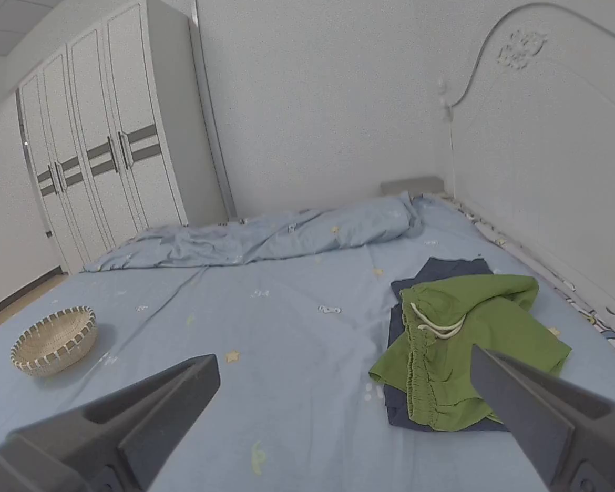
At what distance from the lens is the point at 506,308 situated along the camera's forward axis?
0.373 meters

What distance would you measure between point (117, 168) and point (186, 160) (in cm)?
48.6

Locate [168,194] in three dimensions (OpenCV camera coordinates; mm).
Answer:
(-860, -302, 1580)

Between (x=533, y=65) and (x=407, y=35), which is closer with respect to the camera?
(x=533, y=65)

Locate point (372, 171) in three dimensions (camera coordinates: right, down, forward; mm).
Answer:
(450, -518, 1803)

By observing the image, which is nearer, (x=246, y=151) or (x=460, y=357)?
(x=460, y=357)

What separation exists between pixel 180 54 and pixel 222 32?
1.118 feet

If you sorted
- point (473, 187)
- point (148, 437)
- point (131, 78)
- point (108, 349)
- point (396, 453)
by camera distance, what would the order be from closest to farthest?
point (148, 437) → point (396, 453) → point (108, 349) → point (473, 187) → point (131, 78)

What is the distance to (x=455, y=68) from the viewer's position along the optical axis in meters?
0.860

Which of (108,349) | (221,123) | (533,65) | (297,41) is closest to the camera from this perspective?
(533,65)

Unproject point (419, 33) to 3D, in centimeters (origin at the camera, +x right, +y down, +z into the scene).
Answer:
(66.9, -130.6, 128.9)

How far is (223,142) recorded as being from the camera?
1.903 m

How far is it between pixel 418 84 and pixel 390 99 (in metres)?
0.221

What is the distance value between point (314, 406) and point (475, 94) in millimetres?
1021

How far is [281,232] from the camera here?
3.408ft

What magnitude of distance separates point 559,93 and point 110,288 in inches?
60.30

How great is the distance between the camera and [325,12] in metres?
1.425

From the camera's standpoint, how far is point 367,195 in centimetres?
186.8

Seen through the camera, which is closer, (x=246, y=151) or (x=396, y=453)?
(x=396, y=453)

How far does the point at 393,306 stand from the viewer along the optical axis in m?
0.584

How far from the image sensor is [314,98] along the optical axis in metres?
1.679

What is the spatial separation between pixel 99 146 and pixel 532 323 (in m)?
2.260

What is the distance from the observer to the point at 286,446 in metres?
0.338
